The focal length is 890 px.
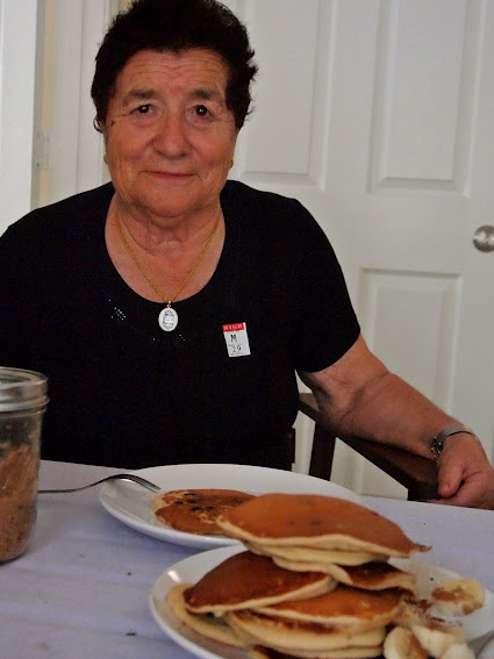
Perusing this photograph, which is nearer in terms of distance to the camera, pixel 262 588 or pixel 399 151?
pixel 262 588

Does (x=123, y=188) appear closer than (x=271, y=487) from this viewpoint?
No

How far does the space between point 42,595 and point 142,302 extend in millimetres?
797

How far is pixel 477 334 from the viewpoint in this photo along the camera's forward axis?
2801 mm

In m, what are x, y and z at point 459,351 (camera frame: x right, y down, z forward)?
(0.67, 0.07, 2.82)

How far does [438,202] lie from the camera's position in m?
2.80

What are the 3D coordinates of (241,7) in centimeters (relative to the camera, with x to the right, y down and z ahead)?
(-2, -103, 286)

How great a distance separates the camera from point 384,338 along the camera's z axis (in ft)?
9.45

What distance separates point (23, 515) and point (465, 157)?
88.6 inches

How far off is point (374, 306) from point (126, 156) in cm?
146

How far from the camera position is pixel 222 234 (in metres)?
1.66

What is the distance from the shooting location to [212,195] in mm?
1606

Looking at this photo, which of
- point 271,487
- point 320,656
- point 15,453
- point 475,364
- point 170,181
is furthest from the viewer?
point 475,364

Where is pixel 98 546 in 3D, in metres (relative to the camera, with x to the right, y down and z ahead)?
(-0.15, 0.22, 0.91)

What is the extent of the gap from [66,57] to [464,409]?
1.71 metres

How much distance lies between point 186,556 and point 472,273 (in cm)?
208

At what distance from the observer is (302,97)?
2856mm

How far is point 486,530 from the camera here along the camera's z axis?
41.5 inches

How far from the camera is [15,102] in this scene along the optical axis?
289cm

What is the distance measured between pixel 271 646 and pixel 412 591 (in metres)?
0.12

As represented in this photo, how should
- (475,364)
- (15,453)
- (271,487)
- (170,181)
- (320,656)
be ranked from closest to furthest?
(320,656) < (15,453) < (271,487) < (170,181) < (475,364)

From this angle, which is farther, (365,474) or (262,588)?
(365,474)

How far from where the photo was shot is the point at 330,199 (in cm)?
287
